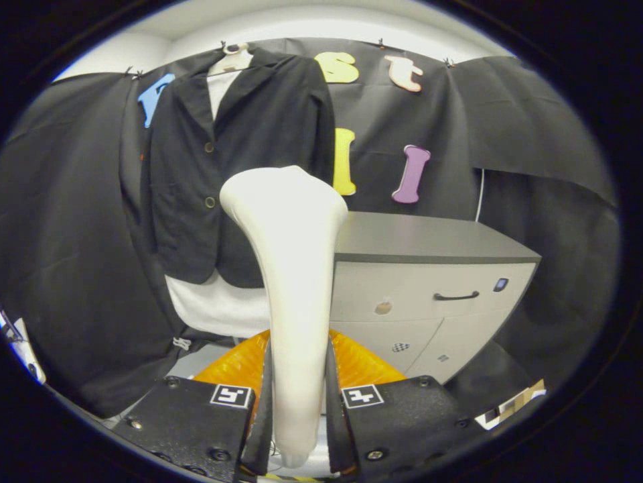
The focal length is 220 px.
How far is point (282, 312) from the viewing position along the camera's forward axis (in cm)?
12.0

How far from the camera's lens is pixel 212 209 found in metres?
0.37

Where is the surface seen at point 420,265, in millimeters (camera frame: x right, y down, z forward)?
(170, 46, 344)

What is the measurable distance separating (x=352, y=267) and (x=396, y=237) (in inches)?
5.59

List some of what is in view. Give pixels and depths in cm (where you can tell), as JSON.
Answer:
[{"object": "dark jacket", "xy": [244, 168]}, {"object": "cabinet", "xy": [431, 268], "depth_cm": 34.7}, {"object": "white steamer", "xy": [288, 268]}]

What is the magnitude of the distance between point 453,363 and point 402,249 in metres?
0.50

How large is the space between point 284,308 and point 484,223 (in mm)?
1083

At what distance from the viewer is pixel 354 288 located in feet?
1.17

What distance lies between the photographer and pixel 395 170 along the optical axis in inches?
33.49

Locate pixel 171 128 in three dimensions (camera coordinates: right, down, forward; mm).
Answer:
(-316, -289, 329)

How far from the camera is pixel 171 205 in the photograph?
0.37 m

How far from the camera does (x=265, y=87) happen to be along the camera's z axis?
327 millimetres

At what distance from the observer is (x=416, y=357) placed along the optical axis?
43.9cm

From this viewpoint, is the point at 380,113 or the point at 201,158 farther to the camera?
the point at 380,113

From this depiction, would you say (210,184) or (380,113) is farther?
(380,113)

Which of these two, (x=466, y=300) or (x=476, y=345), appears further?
(x=476, y=345)

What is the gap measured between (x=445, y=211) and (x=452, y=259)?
68.7 centimetres

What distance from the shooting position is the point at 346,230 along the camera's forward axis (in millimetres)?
450
